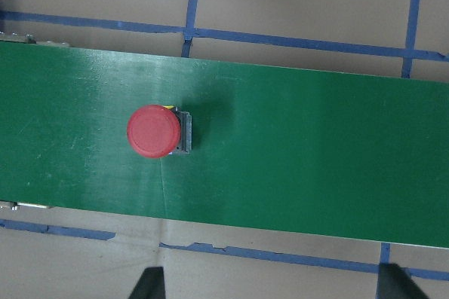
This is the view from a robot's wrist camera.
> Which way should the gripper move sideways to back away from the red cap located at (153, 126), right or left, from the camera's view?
right
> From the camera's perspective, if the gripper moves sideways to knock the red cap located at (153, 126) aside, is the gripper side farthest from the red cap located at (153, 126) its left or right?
right
